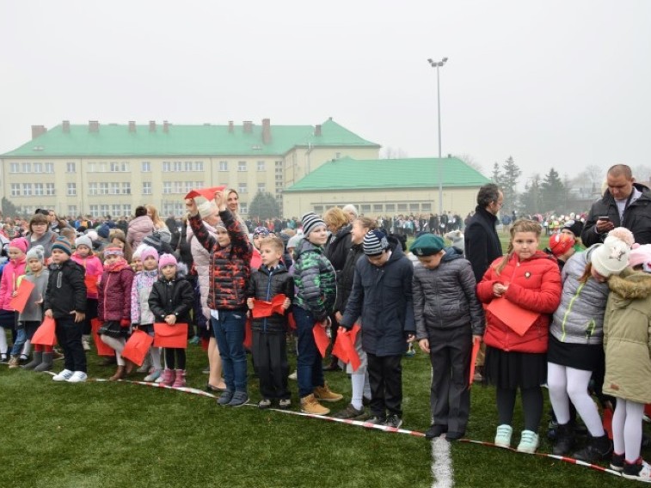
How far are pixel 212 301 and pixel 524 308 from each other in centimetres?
306

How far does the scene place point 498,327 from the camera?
4.74 metres

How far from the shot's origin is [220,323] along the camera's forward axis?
244 inches

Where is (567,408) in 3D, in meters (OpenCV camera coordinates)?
(1.88, 1.28, 4.75)

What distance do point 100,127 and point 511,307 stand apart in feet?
265

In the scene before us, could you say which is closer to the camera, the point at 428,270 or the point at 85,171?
the point at 428,270

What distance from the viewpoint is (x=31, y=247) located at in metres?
8.98

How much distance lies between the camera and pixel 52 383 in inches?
287

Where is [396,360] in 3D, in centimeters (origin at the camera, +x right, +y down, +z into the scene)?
(61, 101, 530)

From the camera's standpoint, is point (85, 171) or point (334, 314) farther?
point (85, 171)

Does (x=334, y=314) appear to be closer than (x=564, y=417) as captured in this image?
No

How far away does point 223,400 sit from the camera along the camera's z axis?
247 inches

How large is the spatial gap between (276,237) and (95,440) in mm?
2447

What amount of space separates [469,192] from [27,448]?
59.0 metres

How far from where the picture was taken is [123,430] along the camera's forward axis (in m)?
5.61

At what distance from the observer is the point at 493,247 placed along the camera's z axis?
6.03 metres

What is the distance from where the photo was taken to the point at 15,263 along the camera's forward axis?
27.2 feet

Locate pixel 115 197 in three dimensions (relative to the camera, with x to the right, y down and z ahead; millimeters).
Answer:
(-26494, -5919, 77536)

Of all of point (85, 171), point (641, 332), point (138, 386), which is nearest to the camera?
point (641, 332)

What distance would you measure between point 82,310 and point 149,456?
2839 millimetres

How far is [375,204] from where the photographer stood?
60857mm

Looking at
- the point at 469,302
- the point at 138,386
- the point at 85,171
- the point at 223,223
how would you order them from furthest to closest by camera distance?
the point at 85,171
the point at 138,386
the point at 223,223
the point at 469,302

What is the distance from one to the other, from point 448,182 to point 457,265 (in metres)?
57.5
